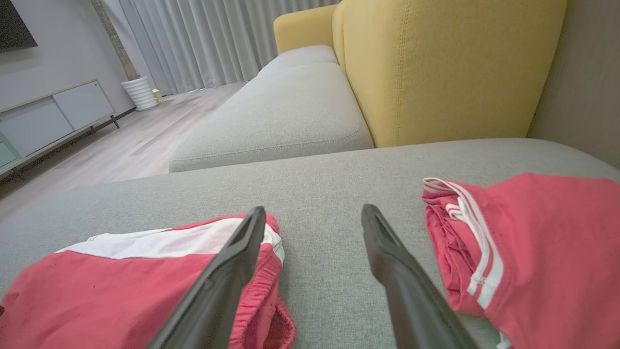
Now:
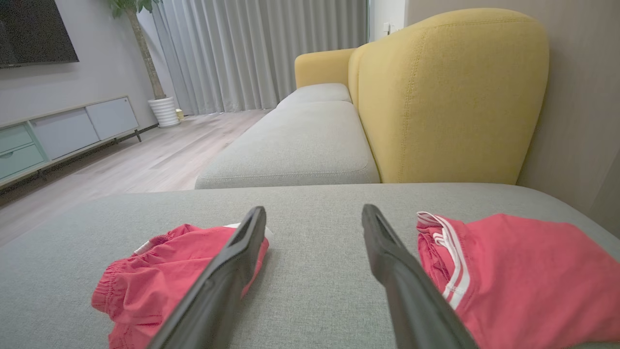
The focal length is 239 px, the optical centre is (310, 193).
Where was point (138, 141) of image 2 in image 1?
[116, 128]
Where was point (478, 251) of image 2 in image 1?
[506, 223]
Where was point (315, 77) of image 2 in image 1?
[297, 40]
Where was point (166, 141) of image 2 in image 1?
[146, 125]
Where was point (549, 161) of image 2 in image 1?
[566, 107]
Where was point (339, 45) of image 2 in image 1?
[321, 3]
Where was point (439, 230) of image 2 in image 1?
[453, 200]
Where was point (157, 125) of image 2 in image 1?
[134, 109]
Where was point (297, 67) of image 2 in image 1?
[277, 30]
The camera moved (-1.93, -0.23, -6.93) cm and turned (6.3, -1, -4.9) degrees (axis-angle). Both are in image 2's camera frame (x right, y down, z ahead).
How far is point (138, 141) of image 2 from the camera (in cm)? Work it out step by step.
In image 1: (116, 128)
Lens distortion: small
Without the rotation = (116, 128) rotated by (-6.3, 1, 4.9) degrees = (133, 141)
Parallax in x = 133 - 138 = -5 px, too small to triangulate
Depth by eye: about 270.8 cm
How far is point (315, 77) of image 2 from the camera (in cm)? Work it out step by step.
In image 1: (297, 40)
Lens distortion: small
Without the rotation = (297, 40) rotated by (-6.3, 1, 4.9) degrees = (313, 74)
Parallax in y = 74 - 77 = -3 px, too small to triangulate
Depth by eye: about 270.3 cm
